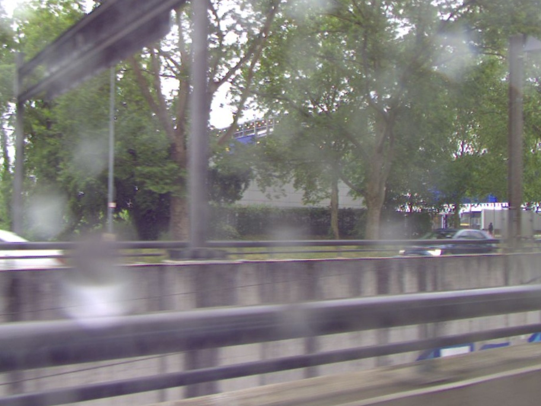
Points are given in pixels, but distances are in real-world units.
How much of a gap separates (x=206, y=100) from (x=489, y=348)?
35.9 ft

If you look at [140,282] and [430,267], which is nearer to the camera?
[140,282]

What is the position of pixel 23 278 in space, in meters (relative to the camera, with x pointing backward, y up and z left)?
(-9.01, -1.18, 4.01)

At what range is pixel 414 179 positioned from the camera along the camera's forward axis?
53.9 m

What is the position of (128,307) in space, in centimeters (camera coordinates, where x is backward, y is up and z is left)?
(-1023, -181, 255)

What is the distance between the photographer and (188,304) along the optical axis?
10.7 m

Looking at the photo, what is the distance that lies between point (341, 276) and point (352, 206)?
157 feet

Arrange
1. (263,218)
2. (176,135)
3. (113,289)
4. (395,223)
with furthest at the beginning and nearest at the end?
(395,223) → (263,218) → (176,135) → (113,289)

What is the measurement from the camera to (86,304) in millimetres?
9708

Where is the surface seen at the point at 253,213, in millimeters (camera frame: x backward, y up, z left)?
(-52042, -925, 1650)

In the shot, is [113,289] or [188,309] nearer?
[113,289]

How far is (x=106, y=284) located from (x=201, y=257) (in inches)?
75.4

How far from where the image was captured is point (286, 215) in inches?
2136

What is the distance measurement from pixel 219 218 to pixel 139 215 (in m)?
9.44

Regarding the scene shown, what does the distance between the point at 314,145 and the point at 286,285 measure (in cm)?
2196

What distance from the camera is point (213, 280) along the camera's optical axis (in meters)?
11.1

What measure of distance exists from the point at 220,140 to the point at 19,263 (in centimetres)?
2159

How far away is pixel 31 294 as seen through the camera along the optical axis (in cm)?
909

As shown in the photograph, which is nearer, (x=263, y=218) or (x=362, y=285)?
(x=362, y=285)

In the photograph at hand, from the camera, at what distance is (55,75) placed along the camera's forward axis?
18.1 meters

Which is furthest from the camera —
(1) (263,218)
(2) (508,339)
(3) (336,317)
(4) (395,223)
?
(4) (395,223)

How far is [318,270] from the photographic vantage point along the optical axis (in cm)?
1325

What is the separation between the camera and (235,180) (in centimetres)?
4332
